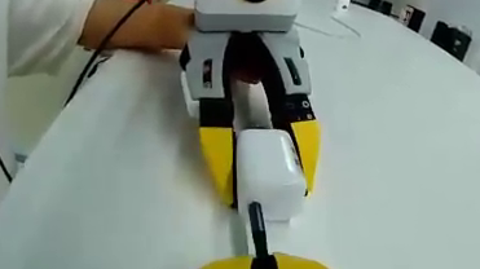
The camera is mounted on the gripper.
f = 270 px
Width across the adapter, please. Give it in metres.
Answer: 0.04
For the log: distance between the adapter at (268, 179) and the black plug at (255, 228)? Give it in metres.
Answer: 0.03
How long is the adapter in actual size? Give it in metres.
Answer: 0.05
